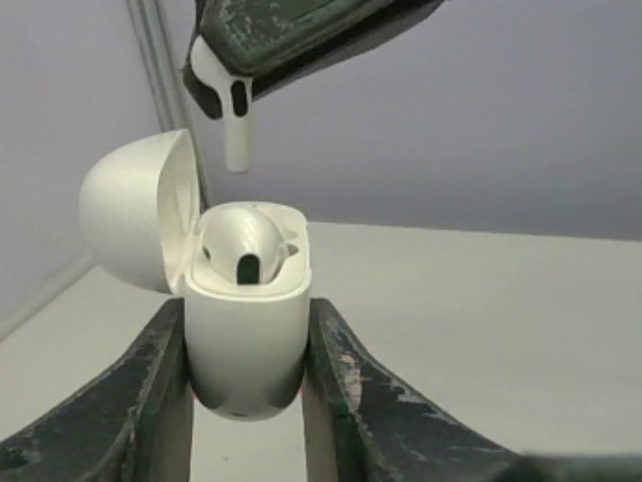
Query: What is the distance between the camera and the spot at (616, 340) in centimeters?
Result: 62.9
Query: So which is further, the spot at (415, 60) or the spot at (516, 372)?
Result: spot at (415, 60)
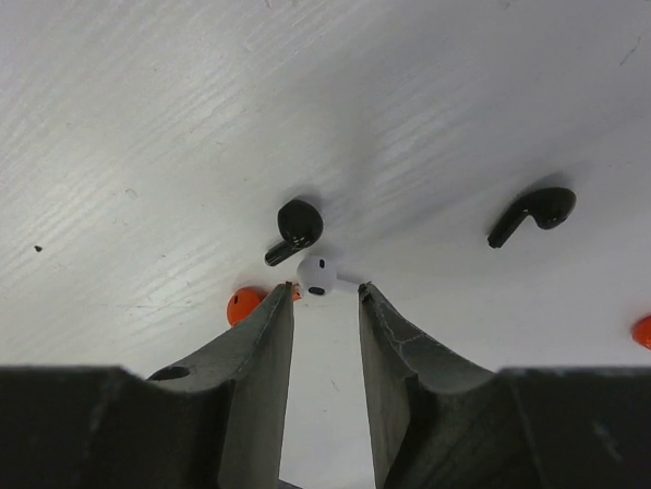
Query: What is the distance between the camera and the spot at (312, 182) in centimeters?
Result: 14.0
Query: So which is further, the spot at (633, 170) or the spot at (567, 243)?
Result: spot at (567, 243)
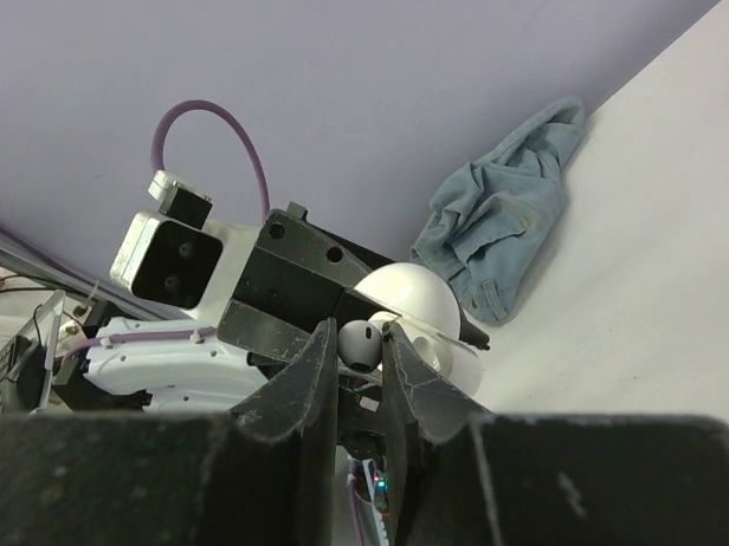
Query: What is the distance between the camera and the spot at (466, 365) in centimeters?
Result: 14.9
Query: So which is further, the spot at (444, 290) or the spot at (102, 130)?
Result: spot at (102, 130)
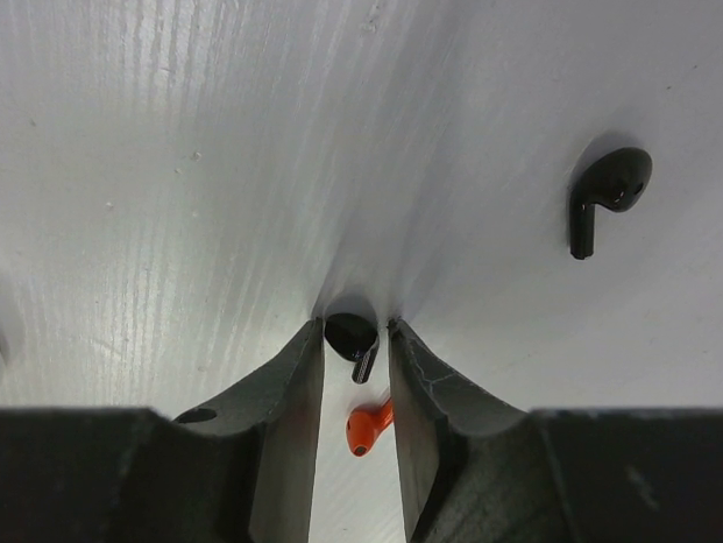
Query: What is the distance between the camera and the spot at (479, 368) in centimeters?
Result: 16.3
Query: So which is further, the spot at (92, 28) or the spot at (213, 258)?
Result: spot at (213, 258)
